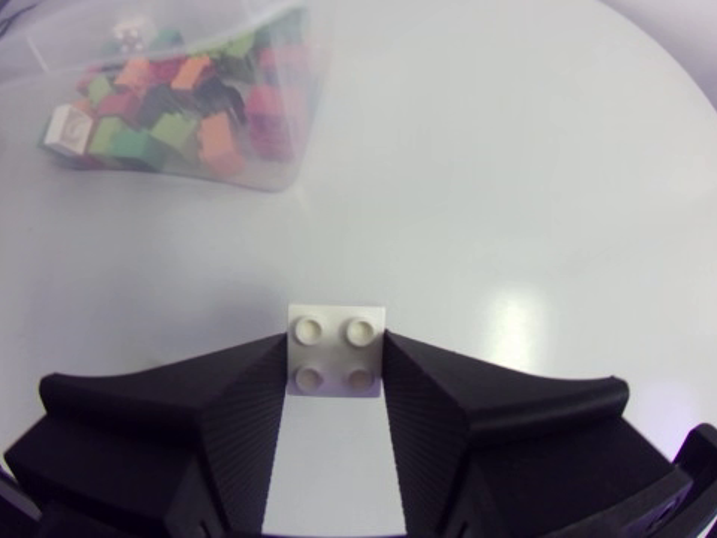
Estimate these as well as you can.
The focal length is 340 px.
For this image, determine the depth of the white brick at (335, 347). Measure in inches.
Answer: 4.1in
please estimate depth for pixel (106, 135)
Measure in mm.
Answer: 139mm
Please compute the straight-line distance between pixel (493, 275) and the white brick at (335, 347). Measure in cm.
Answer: 14.6cm
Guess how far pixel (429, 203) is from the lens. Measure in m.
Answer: 0.219m
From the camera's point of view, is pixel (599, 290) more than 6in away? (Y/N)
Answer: Y
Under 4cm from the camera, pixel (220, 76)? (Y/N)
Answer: N
